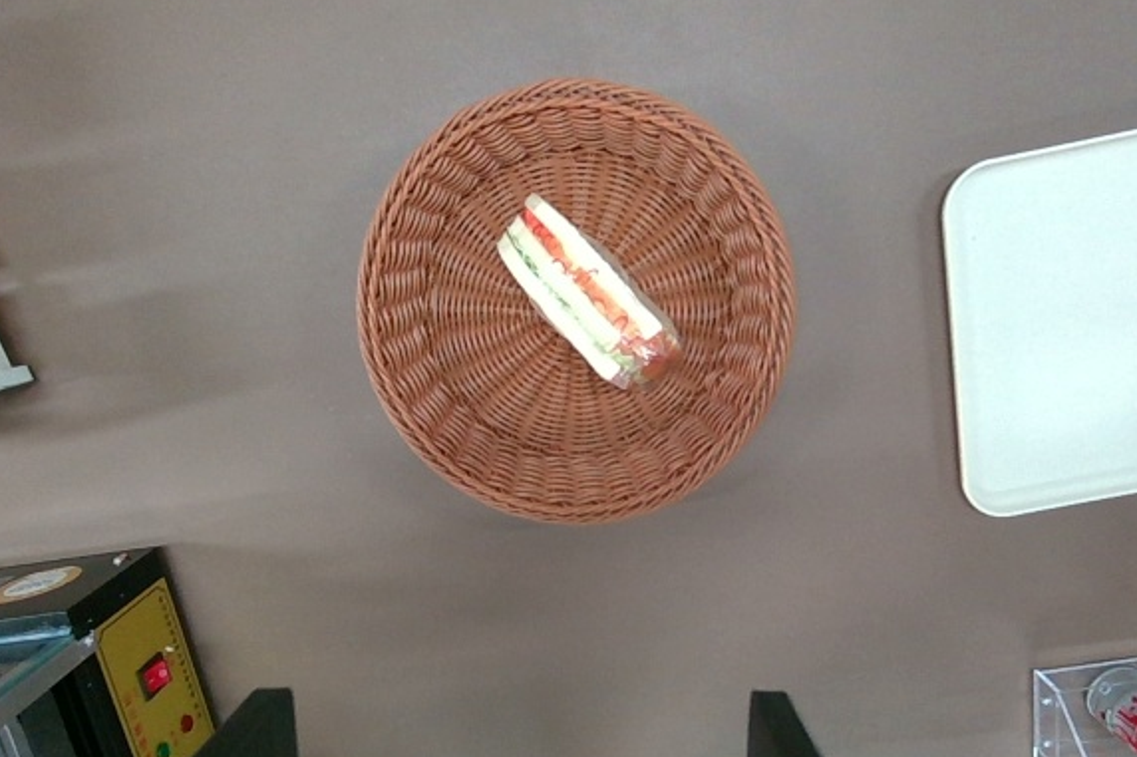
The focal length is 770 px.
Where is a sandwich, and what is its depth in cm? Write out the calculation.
Pixel: (587, 291)
Endpoints: (550, 325), (614, 266)
Apparent span = √((614 - 550)² + (325 - 266)²) = 87 px
Physical span ≈ 5.3 cm
Depth = focal length × physical span / apparent span = 770 × 5.3 / 87 = 46.9 cm
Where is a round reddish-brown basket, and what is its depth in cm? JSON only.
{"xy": [442, 366], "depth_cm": 57.0}
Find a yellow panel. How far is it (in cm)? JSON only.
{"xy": [146, 674], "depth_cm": 57.7}
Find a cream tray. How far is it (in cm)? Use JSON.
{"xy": [1098, 304], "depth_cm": 56.0}
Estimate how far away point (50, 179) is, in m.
0.55
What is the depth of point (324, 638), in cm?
64.8
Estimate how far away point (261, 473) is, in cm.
61.0
